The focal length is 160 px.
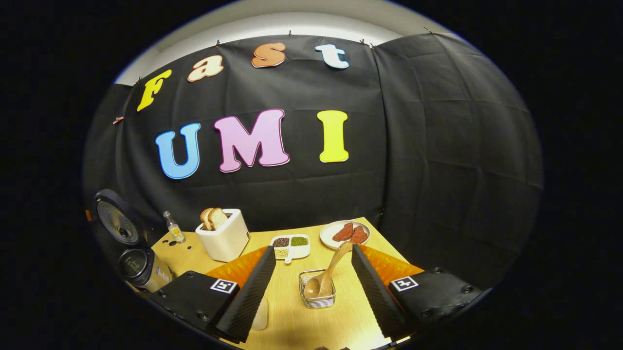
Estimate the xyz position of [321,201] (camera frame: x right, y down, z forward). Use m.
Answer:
(0.053, 0.142, 0.875)

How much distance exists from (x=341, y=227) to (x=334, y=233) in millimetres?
53

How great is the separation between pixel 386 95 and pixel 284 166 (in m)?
0.840

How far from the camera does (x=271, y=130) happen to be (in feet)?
2.440

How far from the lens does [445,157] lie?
555mm

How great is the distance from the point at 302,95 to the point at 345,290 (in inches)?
38.79

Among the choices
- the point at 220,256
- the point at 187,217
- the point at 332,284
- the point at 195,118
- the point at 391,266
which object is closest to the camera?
the point at 391,266

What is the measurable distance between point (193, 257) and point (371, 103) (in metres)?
1.365

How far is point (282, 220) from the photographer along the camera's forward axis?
83.3 centimetres

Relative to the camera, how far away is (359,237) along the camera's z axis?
0.540 m

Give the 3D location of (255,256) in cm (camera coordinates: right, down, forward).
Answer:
(-5.0, 7.7, 11.5)

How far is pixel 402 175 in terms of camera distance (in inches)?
32.61

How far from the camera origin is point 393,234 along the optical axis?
35.73 inches

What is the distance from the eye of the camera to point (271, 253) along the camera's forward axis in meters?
0.129

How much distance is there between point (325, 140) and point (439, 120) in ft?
2.114

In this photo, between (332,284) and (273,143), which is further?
(273,143)

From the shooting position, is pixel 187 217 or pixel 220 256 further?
pixel 187 217

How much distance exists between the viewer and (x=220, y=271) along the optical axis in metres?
0.080

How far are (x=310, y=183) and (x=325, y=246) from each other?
39.7cm

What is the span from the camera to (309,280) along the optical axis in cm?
30.7

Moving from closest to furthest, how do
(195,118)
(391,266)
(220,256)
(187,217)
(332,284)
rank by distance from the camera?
(391,266), (332,284), (220,256), (195,118), (187,217)

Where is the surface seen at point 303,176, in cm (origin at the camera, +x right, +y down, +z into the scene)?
(-4.5, -1.8, 82.5)

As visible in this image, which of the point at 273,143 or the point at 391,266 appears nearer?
the point at 391,266
